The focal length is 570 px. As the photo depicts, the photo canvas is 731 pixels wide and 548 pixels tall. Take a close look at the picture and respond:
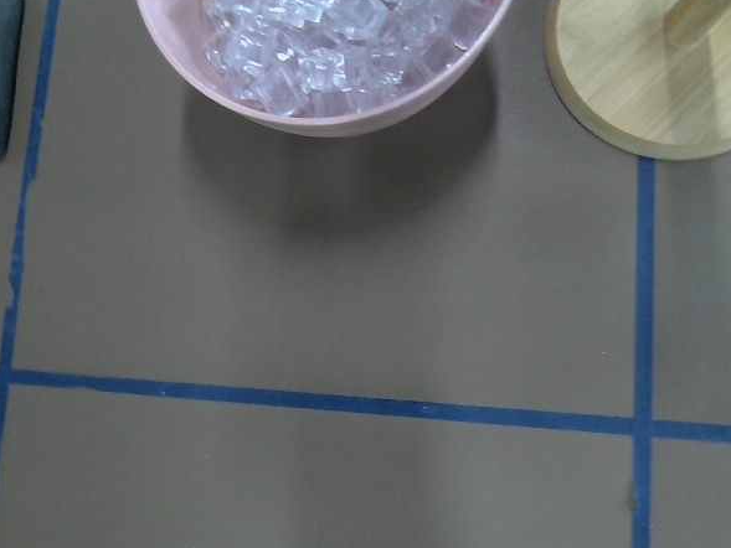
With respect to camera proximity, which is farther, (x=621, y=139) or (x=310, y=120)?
(x=621, y=139)

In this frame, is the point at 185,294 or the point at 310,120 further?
the point at 185,294

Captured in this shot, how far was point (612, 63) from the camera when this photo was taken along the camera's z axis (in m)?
0.35

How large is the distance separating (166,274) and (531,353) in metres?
0.24

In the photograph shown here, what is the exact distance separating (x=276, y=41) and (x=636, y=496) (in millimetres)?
330

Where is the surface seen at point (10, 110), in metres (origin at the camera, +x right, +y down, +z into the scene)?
(-0.249, -0.115, 0.399)

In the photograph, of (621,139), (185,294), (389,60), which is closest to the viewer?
(389,60)

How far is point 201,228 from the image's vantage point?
375 millimetres

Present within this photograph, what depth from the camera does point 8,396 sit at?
37.5 centimetres

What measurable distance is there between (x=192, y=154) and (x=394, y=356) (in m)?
0.19

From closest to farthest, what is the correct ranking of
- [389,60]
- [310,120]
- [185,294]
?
[310,120] < [389,60] < [185,294]

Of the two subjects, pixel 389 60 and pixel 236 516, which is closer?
pixel 389 60

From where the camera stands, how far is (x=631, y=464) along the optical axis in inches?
13.01

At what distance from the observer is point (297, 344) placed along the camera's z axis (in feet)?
1.18

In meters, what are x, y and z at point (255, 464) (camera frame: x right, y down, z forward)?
(-0.068, 0.118, 0.352)

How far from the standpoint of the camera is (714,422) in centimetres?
32.9

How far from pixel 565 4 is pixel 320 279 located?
22.7 centimetres

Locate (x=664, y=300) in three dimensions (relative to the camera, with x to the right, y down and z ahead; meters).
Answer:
(0.176, 0.016, 0.340)

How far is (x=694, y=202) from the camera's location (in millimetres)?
345

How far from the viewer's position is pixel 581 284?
1.134 ft

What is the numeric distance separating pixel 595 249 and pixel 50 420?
1.187 ft

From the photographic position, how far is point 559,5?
35.6cm

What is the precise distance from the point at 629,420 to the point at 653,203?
5.09 inches
